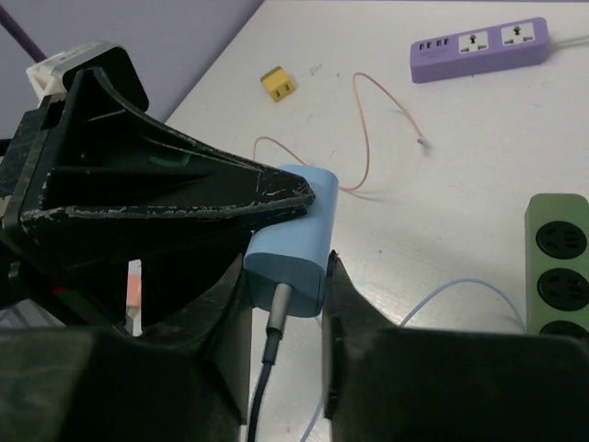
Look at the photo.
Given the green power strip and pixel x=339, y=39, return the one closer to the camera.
The green power strip.

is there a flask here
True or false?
False.

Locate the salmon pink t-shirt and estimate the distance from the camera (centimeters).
No salmon pink t-shirt in view.

